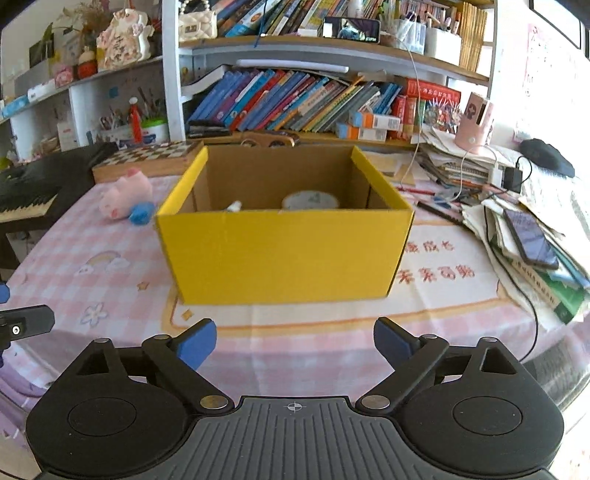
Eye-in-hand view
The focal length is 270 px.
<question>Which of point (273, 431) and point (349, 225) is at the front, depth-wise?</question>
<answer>point (273, 431)</answer>
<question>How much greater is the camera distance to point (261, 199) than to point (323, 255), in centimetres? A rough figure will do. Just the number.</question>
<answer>19</answer>
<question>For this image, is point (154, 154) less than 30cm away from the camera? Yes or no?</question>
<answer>no</answer>
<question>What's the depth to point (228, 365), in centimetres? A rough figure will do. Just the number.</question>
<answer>27</answer>
